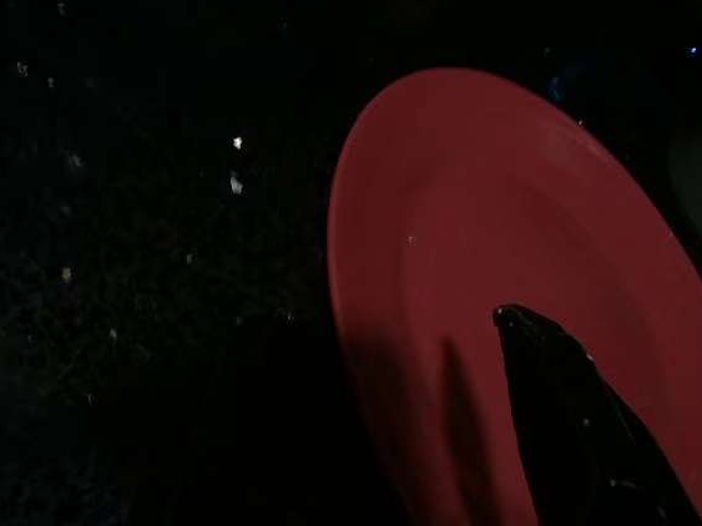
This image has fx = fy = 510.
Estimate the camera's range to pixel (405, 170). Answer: 16.6 centimetres
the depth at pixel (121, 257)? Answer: 13.4 centimetres
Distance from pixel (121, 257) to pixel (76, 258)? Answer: 1.0 centimetres
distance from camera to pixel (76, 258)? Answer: 12.8 centimetres
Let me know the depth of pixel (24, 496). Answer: 10.4 centimetres
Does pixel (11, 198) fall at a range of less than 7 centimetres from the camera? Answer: no
